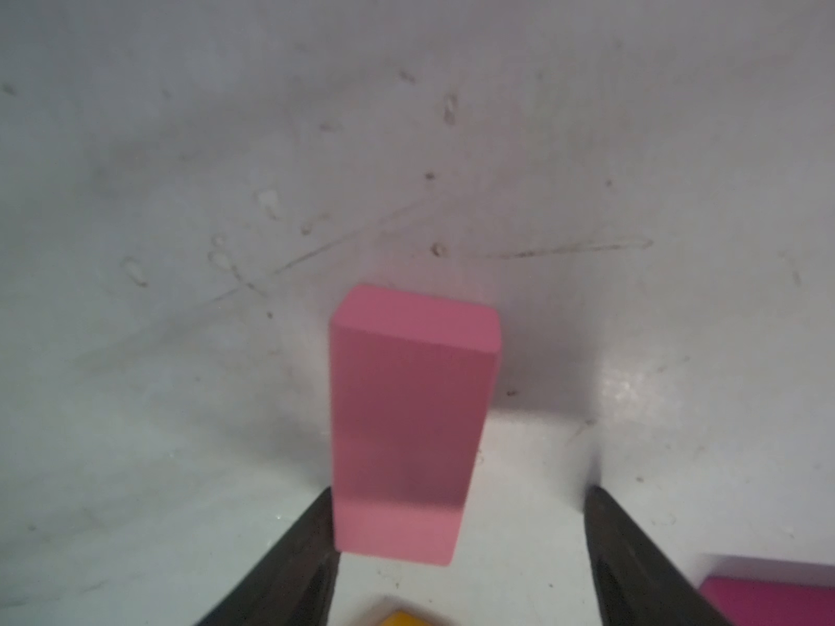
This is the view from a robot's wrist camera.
Looking at the image, is the pink block near (408, 423) situated on the gripper's left or right?
Left
